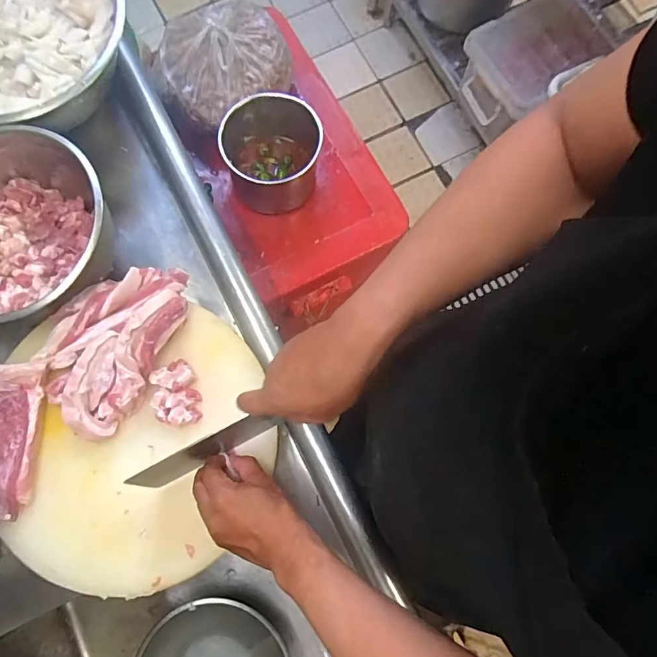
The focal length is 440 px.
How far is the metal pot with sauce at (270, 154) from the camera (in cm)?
89.1
